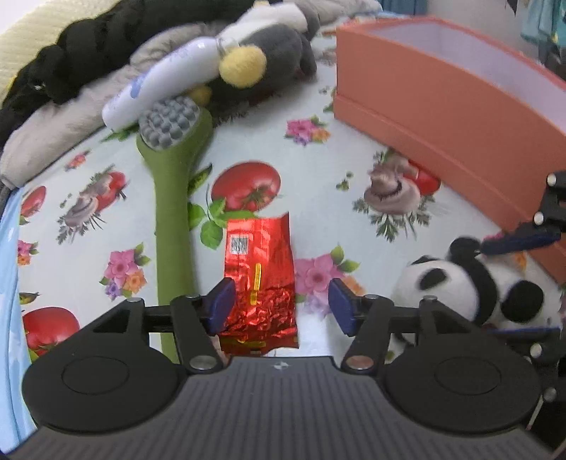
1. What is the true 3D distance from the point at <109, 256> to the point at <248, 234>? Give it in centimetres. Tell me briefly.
15.9cm or so.
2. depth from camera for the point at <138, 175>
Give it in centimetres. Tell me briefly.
28.6cm or so.
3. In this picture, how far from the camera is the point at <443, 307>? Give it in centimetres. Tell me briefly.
The depth is 8.5cm.
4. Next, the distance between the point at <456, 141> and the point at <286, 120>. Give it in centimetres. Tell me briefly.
Estimated: 20.5cm.
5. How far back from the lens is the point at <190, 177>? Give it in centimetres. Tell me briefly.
Its depth is about 27.6cm.
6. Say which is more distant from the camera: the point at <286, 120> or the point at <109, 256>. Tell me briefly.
The point at <286, 120>, it's more distant.
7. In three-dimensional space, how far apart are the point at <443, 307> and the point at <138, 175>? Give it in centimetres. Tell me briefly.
Just about 32.3cm.
